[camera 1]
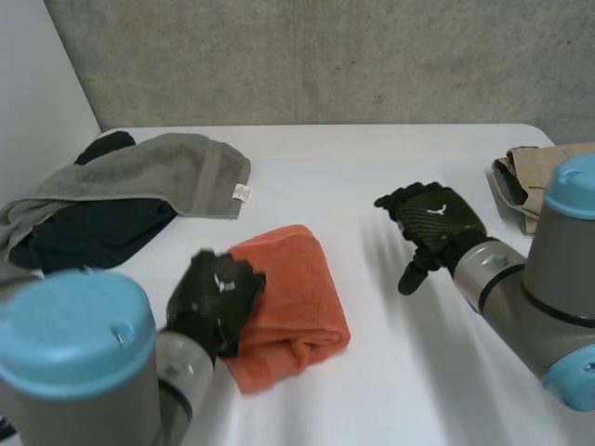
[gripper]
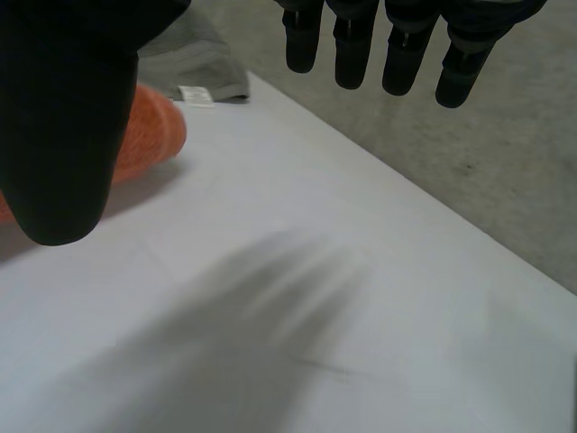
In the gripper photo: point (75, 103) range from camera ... 7 centimetres
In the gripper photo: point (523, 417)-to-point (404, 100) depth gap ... 37 centimetres
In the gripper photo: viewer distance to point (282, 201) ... 37 centimetres
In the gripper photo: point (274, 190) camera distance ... 38 centimetres
